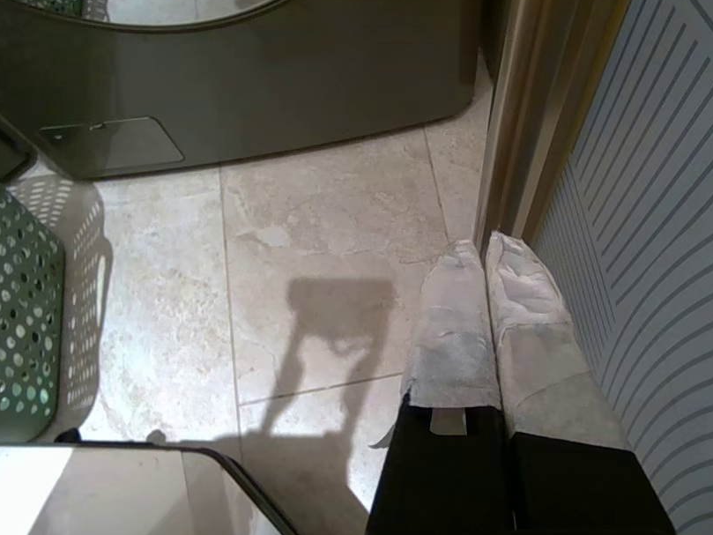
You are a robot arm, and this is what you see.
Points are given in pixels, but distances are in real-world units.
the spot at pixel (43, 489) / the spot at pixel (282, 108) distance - 0.56m
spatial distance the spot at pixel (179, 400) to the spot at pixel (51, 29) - 0.50m
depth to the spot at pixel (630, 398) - 0.33m
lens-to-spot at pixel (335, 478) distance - 0.78m
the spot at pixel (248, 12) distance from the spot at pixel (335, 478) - 0.60m
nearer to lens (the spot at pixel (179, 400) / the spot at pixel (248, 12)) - the spot at pixel (248, 12)
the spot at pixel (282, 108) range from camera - 0.86m
